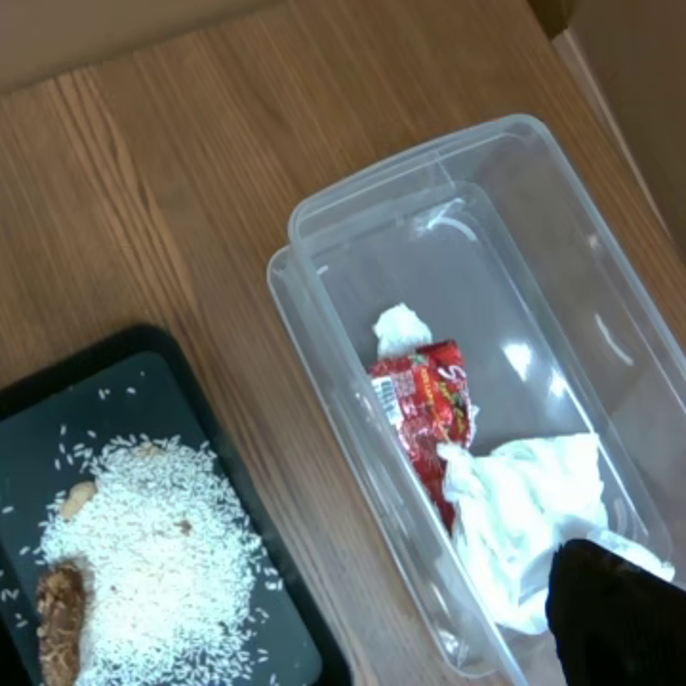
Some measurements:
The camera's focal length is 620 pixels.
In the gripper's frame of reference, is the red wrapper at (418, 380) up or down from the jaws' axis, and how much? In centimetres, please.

12.8 cm down

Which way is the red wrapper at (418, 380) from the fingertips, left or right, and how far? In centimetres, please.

10.6 cm to the right

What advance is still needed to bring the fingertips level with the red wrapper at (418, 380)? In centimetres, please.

28.6 cm

